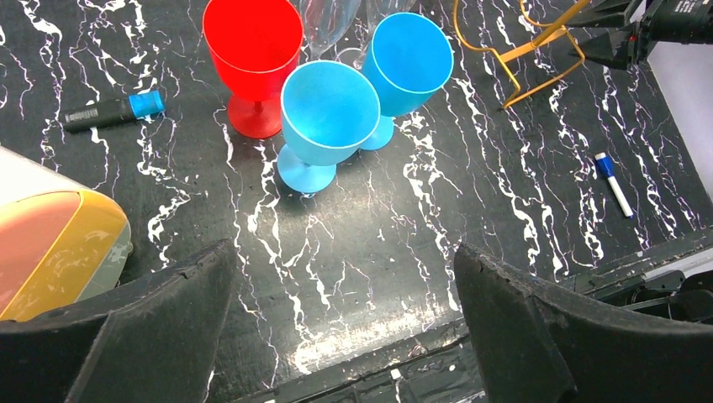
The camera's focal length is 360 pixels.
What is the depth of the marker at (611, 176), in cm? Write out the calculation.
Real span ~ 11.2 cm
Opposite edges: (599, 154), (633, 216)
Apparent span = sqrt((633 - 599)**2 + (216 - 154)**2) = 71 px
Depth = focal length * real span / apparent span = 360 * 11.2 / 71 = 56.8 cm
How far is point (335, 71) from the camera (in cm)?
32.6
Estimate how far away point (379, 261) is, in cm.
46.0
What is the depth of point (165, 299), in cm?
9.2
